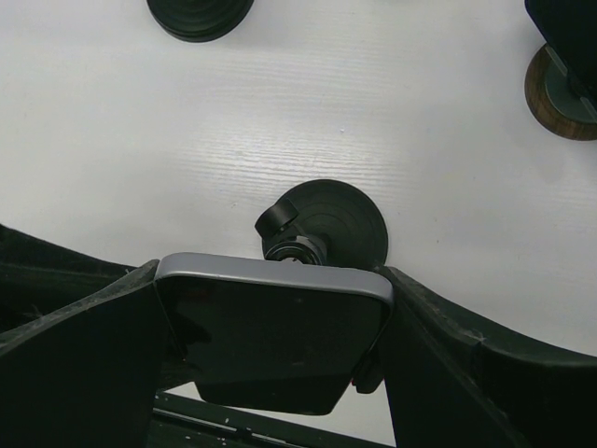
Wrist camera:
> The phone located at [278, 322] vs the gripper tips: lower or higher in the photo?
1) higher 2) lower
2
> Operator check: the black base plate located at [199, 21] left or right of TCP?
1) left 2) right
1
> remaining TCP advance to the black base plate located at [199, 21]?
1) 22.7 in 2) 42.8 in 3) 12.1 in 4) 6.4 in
3
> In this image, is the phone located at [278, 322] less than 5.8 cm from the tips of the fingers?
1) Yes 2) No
1
